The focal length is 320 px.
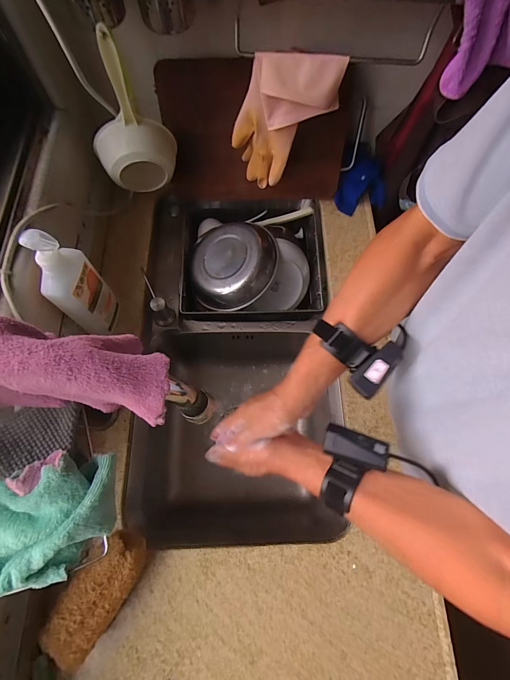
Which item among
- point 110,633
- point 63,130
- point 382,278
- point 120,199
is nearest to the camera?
point 382,278

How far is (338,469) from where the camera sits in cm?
36.6

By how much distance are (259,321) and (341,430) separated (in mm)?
350

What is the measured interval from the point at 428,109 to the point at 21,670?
41.18 inches

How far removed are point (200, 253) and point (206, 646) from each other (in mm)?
669

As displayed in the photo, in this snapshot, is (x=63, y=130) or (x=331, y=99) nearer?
(x=331, y=99)

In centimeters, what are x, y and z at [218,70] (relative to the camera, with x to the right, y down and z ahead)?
(-6.7, -49.0, 58.1)

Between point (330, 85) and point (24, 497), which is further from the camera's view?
point (330, 85)

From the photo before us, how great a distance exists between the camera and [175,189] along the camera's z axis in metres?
0.719

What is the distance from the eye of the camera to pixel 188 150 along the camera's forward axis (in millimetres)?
665

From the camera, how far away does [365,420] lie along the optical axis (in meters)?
0.570

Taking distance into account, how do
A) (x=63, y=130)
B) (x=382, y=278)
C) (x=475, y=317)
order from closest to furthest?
(x=475, y=317) → (x=382, y=278) → (x=63, y=130)

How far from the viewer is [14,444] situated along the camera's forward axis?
29.7 centimetres

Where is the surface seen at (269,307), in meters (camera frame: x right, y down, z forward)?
(0.031, -0.072, 0.712)

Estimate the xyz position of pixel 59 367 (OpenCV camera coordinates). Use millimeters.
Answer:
(-126, 18, 205)

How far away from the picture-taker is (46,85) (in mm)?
532

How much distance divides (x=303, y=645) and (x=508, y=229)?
578mm

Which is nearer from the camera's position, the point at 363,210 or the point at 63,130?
the point at 63,130

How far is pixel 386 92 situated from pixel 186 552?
89.3 centimetres

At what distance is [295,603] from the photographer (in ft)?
1.565

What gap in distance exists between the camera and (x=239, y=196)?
740 mm

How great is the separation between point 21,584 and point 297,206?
782 millimetres

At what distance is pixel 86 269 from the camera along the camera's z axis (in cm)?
48.4
